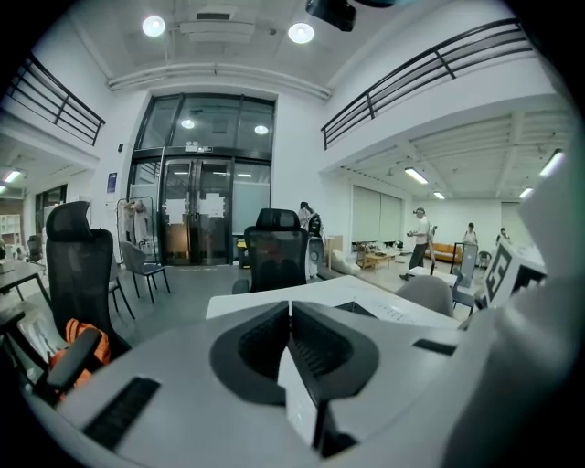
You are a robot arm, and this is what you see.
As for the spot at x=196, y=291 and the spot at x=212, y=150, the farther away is the spot at x=212, y=150.
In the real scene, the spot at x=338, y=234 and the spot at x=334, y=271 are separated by 1.2m, point to point.
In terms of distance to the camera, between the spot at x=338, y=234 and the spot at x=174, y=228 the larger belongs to the spot at x=338, y=234.
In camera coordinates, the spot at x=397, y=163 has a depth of 2.7m.
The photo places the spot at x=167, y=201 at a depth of 2.4m.
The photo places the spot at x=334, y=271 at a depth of 3.0m.
